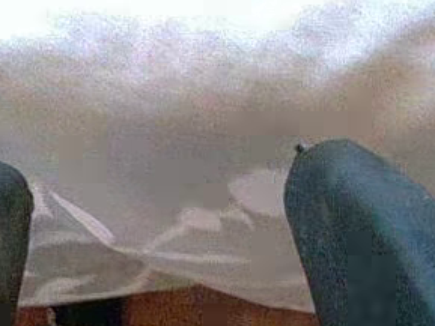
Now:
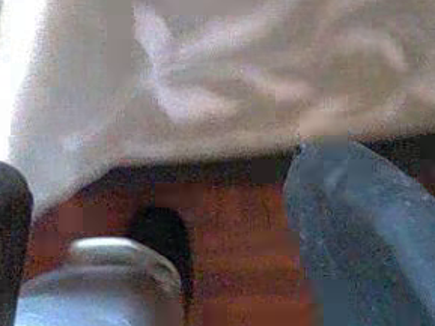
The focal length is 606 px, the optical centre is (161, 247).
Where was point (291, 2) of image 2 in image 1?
out of view
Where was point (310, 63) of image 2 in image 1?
out of view
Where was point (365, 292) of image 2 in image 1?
on the gripper
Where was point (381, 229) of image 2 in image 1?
on the gripper
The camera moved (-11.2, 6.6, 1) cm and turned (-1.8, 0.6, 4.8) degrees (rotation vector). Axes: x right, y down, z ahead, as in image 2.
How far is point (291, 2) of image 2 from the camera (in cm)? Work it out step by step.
Same point in image 1: out of view, so can't triangulate
Depth ≈ 16.9 cm
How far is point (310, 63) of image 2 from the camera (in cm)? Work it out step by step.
Same point in image 1: out of view, so can't triangulate
Depth ≈ 20.2 cm
